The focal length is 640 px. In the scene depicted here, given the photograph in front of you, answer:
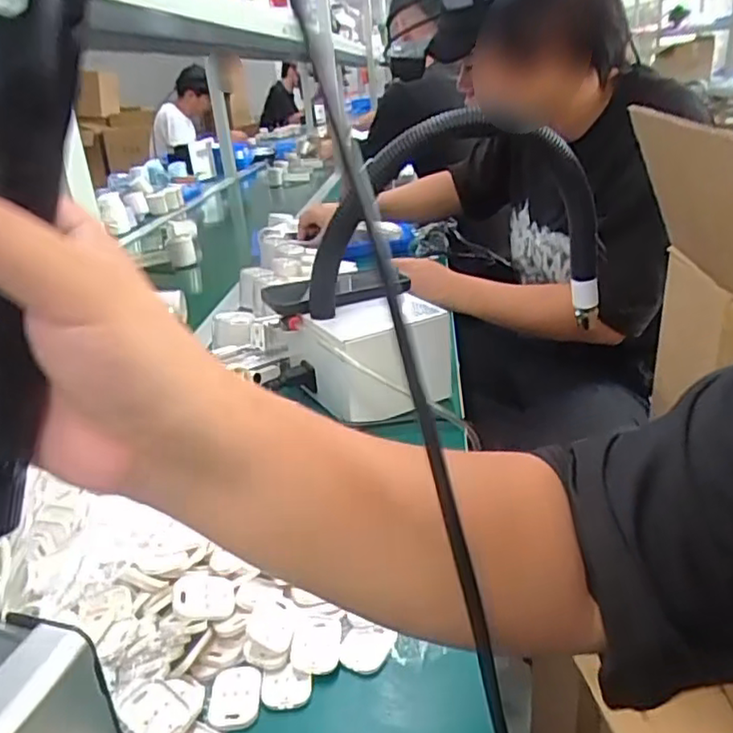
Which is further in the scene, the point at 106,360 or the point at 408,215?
the point at 408,215

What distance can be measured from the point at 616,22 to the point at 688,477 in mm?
706

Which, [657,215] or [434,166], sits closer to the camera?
[657,215]

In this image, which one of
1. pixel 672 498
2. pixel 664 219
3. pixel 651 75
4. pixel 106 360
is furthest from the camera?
pixel 651 75

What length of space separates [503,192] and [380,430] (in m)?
0.64

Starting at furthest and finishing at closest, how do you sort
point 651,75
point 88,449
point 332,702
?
point 651,75
point 332,702
point 88,449

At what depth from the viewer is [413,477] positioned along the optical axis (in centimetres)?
27.7

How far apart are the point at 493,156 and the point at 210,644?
2.850 feet

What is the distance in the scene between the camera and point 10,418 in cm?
20.4

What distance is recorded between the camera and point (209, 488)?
0.775 ft

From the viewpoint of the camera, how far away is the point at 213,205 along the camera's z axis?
2237 mm

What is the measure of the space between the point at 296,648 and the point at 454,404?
35.8cm

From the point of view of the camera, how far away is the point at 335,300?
0.68 meters

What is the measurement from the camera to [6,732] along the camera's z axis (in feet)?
0.73

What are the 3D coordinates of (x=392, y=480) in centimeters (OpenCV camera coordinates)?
(1.1, 4.7, 26.9)

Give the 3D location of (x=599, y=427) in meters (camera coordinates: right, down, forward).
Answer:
(0.347, 0.091, 0.960)

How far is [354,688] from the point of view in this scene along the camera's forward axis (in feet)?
1.29

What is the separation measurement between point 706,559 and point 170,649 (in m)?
0.31

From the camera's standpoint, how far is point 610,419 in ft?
3.13

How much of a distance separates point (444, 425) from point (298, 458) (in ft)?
1.38

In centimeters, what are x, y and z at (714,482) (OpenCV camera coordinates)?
(13.5, 4.5, 24.9)

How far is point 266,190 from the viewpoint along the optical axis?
2173 millimetres

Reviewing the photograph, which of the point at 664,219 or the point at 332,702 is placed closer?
the point at 332,702
